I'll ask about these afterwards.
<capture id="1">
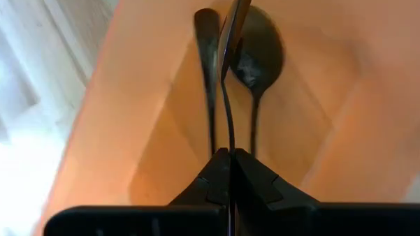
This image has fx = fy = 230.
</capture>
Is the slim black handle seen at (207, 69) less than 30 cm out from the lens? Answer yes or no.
yes
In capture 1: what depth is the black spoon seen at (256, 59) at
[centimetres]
approx. 14.2 cm
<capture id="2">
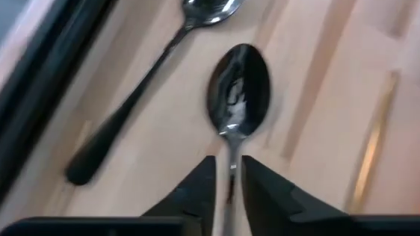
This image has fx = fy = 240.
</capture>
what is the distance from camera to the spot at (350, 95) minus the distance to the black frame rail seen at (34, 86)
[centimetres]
approx. 3.1 cm
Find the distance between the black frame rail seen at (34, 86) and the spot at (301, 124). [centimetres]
approx. 15.2 cm
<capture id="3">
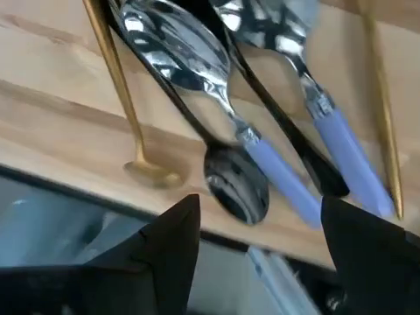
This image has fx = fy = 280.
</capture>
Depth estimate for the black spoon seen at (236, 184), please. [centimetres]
approx. 17.6 cm
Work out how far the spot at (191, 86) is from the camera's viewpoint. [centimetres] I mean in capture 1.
approx. 15.9 cm
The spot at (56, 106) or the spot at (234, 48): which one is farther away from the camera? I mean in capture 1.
the spot at (56, 106)
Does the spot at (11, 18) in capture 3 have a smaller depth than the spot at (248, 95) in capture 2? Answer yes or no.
no
